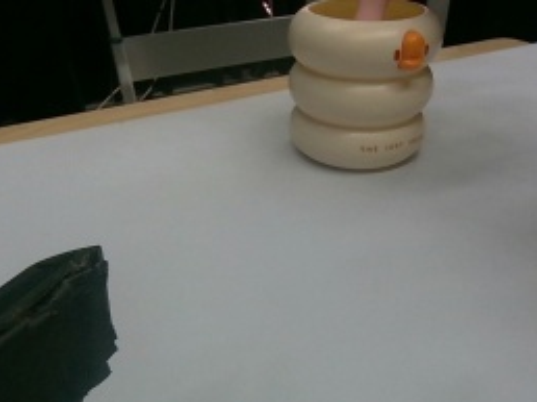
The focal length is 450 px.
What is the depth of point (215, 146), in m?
0.365
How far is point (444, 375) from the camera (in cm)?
19.2
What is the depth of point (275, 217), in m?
0.285
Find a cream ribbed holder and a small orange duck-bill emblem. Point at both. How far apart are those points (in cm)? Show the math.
Cream ribbed holder: at (363, 80), depth ≈ 28.7 cm
Small orange duck-bill emblem: at (411, 55), depth ≈ 27.3 cm
Offset in the image plane ≈ 2.9 cm
Depth offset = 28.7 − 27.3 = 1.4 cm
Distance = √(offset in the image plane² + depth offset²) = √(2.9² + 1.4²) = 3.2 cm
